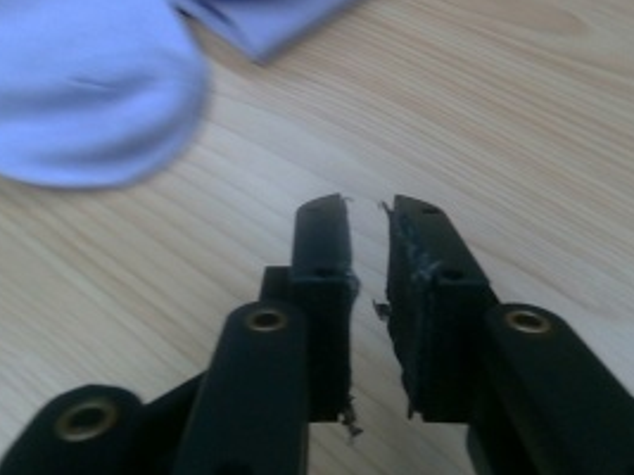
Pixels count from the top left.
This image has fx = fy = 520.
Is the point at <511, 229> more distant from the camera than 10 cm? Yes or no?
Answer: yes
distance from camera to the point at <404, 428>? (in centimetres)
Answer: 12.7 cm
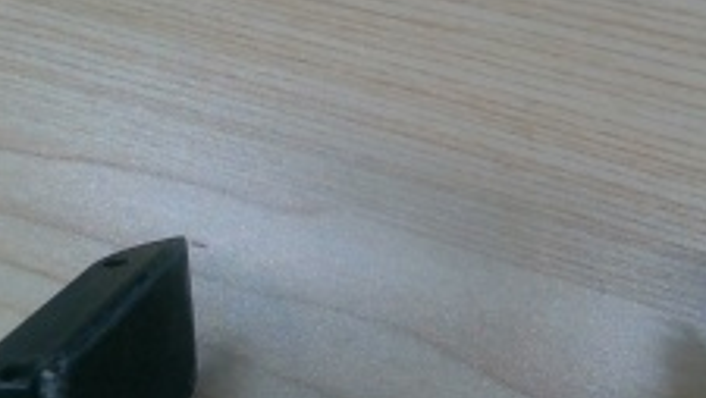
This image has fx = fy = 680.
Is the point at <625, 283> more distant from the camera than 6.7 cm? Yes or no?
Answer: yes
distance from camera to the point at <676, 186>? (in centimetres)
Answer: 11.4 cm
